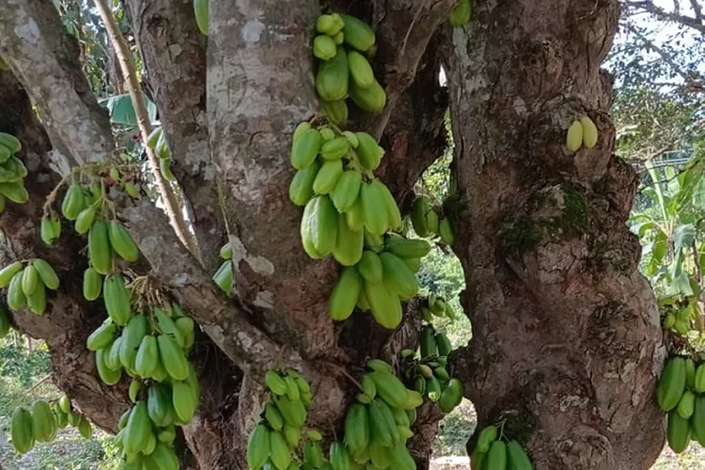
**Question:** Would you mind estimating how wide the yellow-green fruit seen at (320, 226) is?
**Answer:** 3.6 cm

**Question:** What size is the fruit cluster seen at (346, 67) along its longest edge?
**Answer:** 12.2 cm, roughly.

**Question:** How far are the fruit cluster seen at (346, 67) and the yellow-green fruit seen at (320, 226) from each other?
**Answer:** Estimated: 20.7 cm.

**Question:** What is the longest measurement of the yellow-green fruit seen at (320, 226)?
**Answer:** Somewhere around 6.0 cm.

